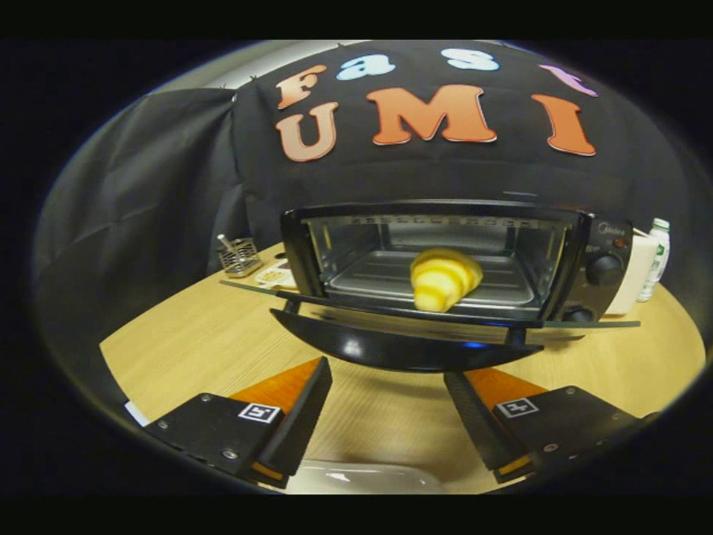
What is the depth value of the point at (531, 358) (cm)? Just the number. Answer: 20.6
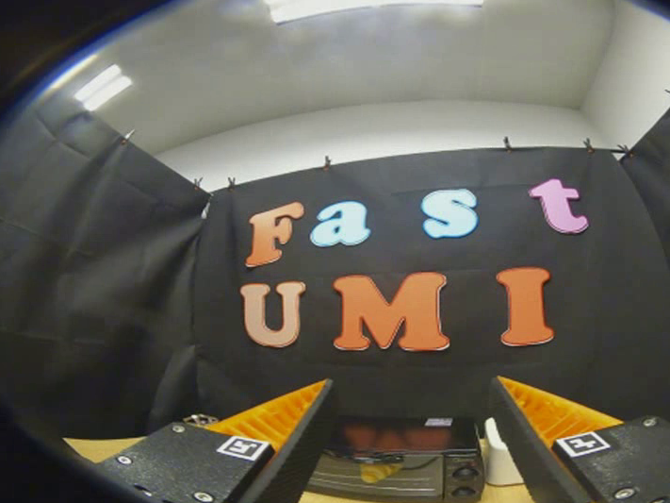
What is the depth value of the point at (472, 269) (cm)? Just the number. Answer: 92.6
